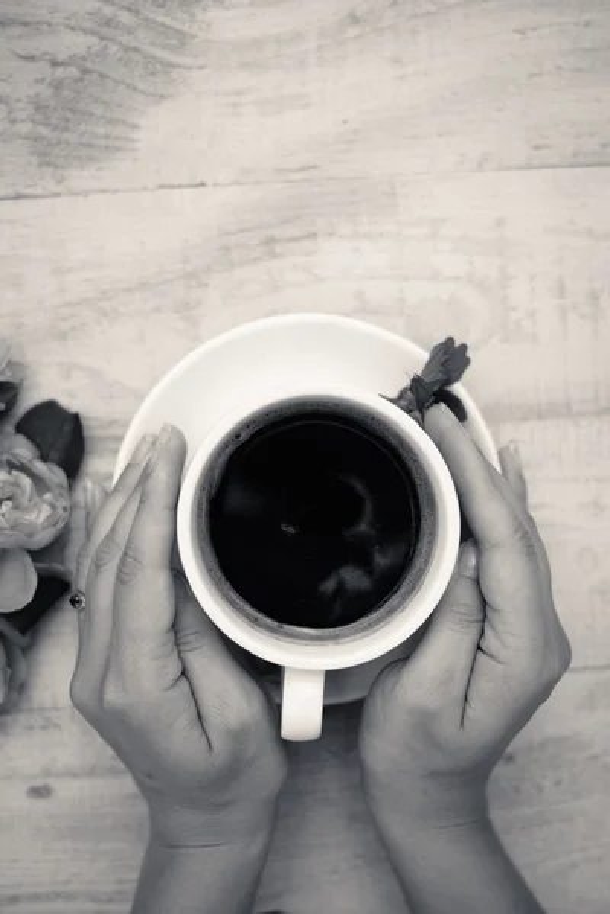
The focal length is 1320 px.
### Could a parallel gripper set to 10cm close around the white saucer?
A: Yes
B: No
B

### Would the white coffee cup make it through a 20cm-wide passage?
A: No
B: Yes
B

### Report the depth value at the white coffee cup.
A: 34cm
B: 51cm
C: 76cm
B

